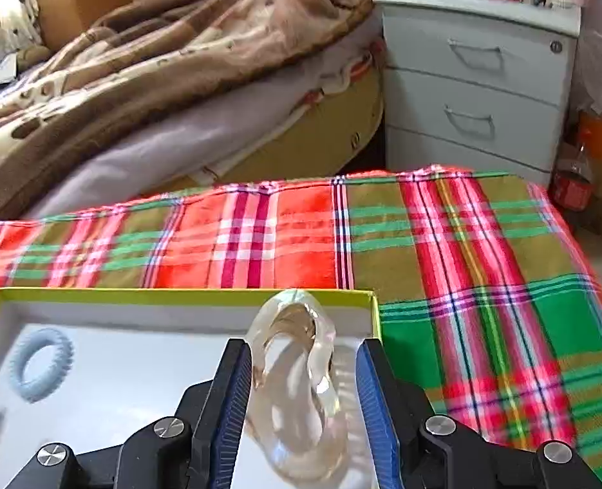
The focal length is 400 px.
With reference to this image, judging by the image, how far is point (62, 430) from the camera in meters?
0.184

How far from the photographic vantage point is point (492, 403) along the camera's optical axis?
170 mm

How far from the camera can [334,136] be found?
0.780 m

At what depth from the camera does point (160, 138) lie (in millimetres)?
524

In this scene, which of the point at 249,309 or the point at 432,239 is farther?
the point at 432,239

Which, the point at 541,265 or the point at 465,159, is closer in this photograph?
the point at 541,265

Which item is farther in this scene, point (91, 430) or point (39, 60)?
point (39, 60)

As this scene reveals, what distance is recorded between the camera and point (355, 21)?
68.5 cm

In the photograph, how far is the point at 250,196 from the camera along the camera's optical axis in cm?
30.8

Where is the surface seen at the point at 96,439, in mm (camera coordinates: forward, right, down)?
(181, -114, 108)

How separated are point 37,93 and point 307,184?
3.220 ft

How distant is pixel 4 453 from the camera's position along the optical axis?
0.171 metres

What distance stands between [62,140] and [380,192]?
46.4 cm

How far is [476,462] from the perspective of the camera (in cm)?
6.3

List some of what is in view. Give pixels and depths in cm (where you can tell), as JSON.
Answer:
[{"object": "clear bracelet", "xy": [297, 387]}, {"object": "grey nightstand", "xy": [477, 78], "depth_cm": 65.2}]

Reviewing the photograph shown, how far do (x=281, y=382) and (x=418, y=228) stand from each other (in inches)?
5.68

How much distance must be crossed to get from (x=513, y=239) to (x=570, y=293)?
2.28 inches

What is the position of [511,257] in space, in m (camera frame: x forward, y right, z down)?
(0.235, 0.138, 0.008)
